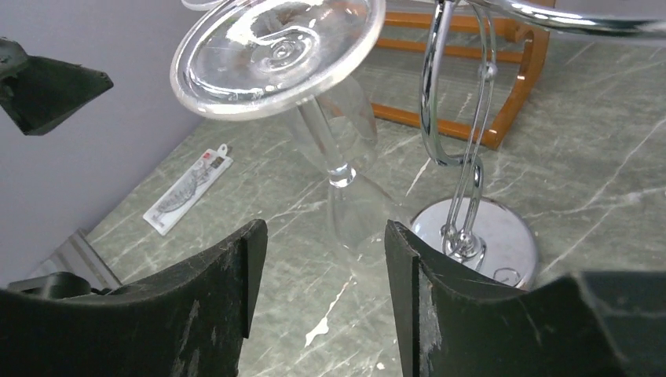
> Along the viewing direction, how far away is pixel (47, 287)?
37.5 centimetres.
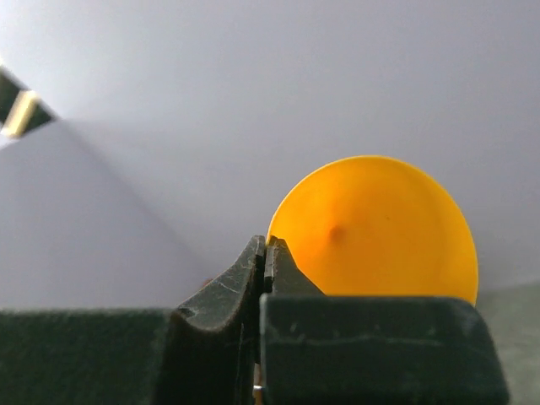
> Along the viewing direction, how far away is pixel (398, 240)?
16.6 centimetres.
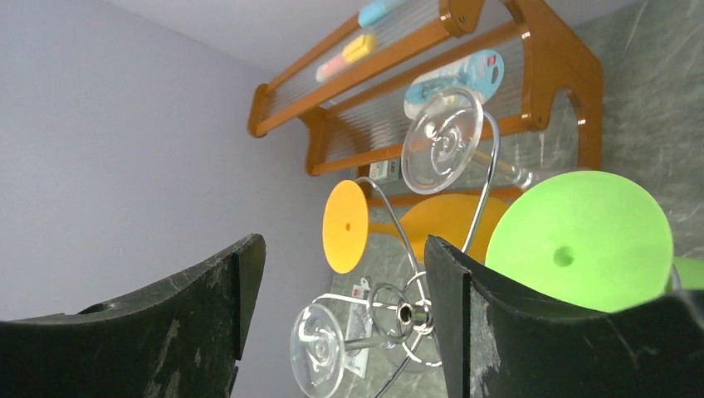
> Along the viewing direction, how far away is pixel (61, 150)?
61.9 centimetres.
